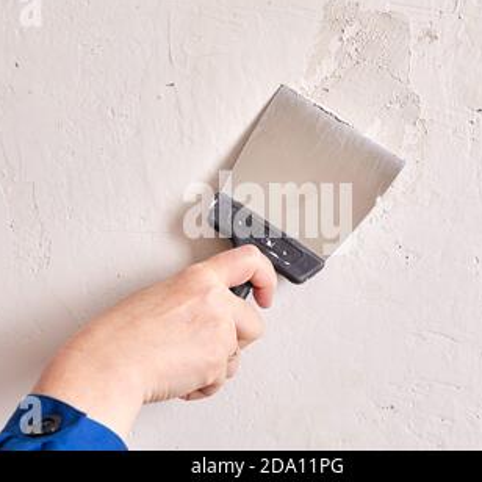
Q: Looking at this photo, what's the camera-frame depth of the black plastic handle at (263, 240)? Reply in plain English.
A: The black plastic handle at (263, 240) sits about 67.2 centimeters away.
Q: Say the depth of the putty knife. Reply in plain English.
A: Its depth is about 67.5 centimeters.
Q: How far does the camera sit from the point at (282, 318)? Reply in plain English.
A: Approximately 70.2 centimeters.
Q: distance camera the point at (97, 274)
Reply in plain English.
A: Close to 70.3 centimeters.
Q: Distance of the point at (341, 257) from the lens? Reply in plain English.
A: Maybe 69.4 centimeters.
